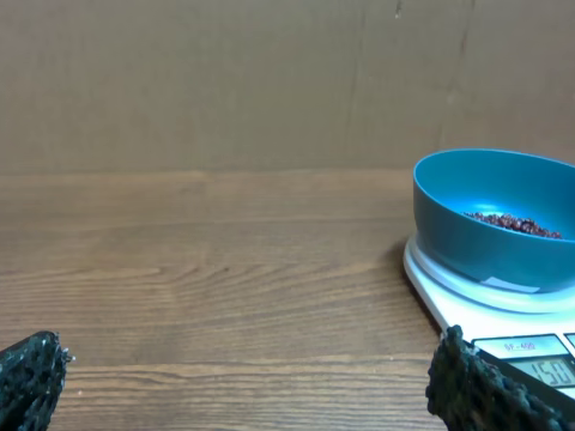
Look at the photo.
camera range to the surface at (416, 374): 11.7in.
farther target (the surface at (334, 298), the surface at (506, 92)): The surface at (506, 92).
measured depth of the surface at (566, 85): 24.0in.
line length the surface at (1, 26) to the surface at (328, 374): 22.9in.
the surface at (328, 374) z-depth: 11.5in.
